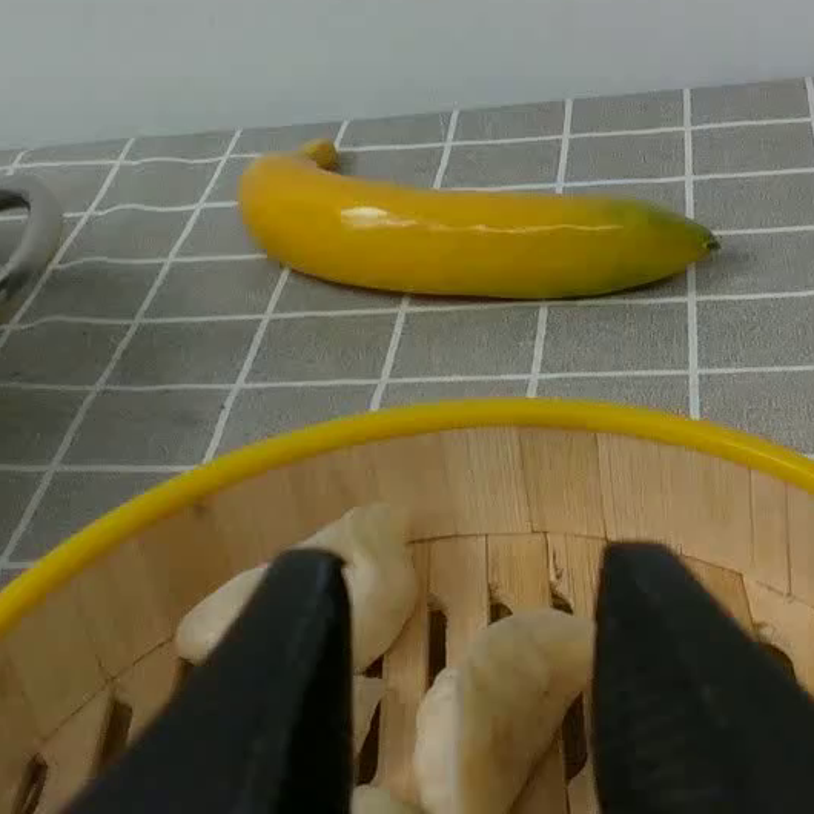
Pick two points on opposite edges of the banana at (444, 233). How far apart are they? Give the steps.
True size ~ 15.6 cm
Opposite edges: (238, 193), (664, 276)
Size in pixels = sqrt((664 - 238)**2 + (276 - 193)**2) = 434 px
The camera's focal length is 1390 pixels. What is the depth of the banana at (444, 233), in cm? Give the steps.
Distance = focal length * true size / size in pixels = 1390 * 15.6 / 434 = 50.0 cm
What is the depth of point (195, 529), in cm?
32.6
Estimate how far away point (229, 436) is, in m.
0.43
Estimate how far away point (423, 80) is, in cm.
59.6
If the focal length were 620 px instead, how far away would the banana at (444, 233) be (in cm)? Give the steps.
Distance = focal length * true size / size in pixels = 620 * 15.6 / 434 = 22.3 cm
